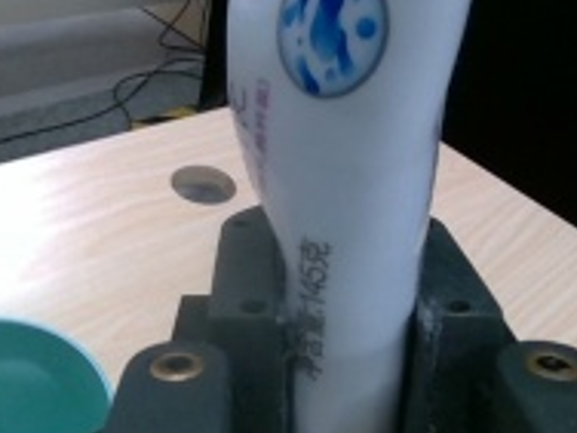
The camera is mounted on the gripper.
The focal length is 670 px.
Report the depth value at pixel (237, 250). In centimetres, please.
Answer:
8.9 cm
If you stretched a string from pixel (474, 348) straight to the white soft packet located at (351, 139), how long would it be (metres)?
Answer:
0.028 m
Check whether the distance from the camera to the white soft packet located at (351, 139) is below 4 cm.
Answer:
no
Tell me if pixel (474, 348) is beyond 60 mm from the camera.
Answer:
yes
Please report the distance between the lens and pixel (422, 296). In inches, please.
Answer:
3.3 in
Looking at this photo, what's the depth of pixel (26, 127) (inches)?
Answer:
67.0 in
